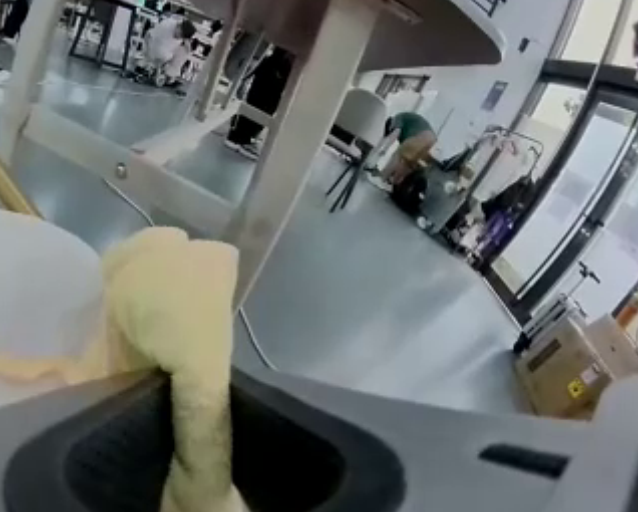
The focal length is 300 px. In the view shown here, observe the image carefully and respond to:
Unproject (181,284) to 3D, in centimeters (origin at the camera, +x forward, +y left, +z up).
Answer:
(8.7, 4.1, -1.0)

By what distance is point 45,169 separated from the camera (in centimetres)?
77.0

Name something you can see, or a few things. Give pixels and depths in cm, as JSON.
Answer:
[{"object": "cloth", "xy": [179, 314], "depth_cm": 8.4}]

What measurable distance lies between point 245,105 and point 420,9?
108.3cm

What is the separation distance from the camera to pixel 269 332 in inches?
39.24

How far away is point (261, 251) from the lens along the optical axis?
0.39 meters

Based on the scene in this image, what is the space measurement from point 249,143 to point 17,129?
2064 mm

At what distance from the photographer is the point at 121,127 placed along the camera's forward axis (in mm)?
1390

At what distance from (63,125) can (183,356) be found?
0.39 metres

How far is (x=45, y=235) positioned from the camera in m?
0.10

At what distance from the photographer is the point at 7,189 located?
0.10 meters

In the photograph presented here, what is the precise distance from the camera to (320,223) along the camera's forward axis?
2.02 m

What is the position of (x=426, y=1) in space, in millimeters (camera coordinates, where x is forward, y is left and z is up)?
(226, -112, 211)

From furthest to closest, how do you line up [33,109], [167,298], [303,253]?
[303,253] → [33,109] → [167,298]

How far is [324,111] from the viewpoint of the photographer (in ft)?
1.01

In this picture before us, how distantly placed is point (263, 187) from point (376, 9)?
0.23m

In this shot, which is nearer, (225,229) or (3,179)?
(3,179)

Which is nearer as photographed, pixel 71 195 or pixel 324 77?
pixel 324 77
